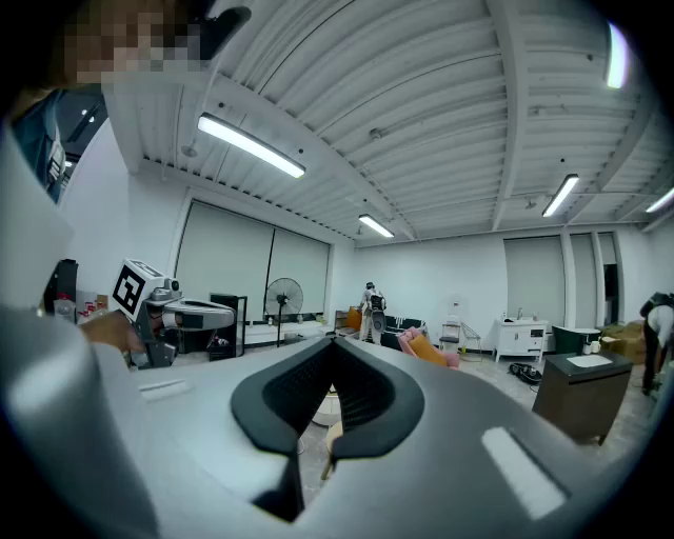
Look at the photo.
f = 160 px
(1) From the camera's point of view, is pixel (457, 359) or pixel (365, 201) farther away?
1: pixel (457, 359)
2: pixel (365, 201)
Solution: 2
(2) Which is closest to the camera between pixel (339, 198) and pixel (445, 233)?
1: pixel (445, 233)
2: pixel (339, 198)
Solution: 2
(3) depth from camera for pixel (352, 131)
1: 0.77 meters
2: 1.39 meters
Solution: 2
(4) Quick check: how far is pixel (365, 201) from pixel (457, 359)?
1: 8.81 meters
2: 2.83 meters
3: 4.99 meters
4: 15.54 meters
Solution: 2
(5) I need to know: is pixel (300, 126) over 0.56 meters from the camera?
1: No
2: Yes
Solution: 2
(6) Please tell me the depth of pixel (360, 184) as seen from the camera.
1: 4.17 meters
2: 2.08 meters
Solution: 2
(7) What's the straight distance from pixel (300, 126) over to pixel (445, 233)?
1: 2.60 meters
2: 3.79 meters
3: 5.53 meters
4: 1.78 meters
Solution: 2
